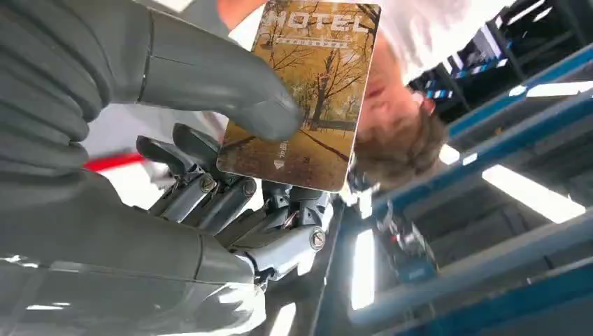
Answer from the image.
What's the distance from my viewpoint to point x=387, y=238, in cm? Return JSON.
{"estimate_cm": 231}
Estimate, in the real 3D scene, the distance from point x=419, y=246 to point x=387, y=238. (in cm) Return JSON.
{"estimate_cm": 23}
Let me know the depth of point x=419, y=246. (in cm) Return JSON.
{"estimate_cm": 220}
